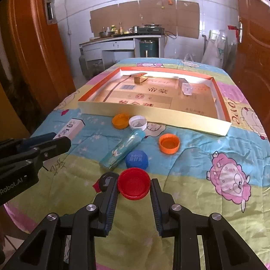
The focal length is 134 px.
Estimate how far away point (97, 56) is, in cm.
157.0
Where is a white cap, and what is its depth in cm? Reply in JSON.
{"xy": [137, 123], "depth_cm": 22.4}
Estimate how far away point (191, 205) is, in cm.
13.5
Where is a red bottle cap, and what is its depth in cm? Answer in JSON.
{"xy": [134, 185], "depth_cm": 11.6}
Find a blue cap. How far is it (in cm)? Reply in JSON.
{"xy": [137, 159], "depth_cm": 17.1}
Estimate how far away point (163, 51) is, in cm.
149.6
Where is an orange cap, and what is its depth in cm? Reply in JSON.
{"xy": [120, 121], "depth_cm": 23.4}
